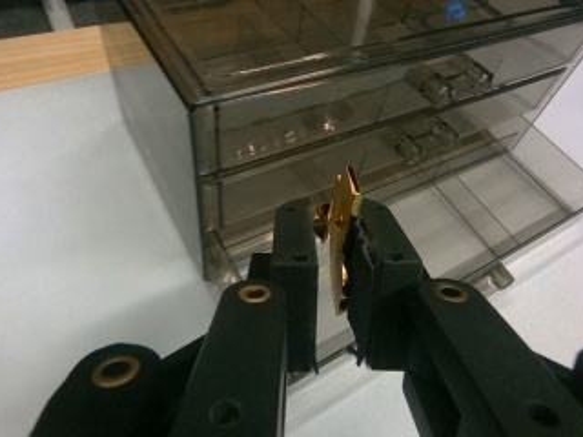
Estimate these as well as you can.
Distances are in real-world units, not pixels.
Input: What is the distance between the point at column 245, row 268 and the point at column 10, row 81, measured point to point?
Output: It comes to 23.6 cm.
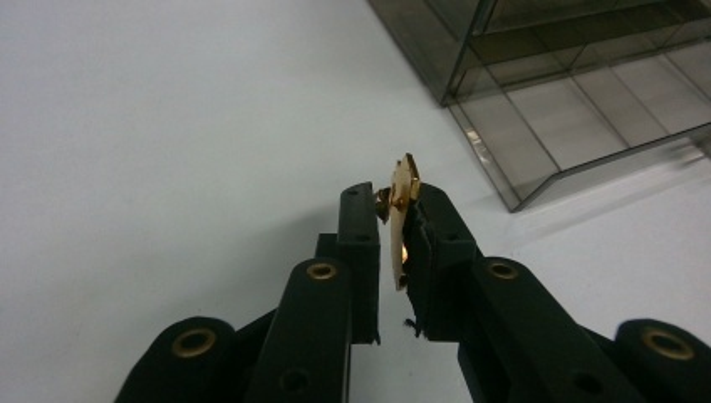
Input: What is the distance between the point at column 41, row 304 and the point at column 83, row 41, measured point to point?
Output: It comes to 13.7 cm.
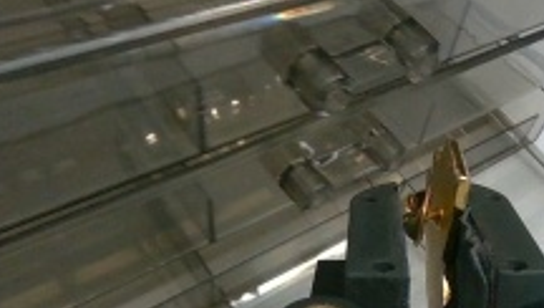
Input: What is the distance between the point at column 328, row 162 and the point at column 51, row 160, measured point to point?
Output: It comes to 6.6 cm.
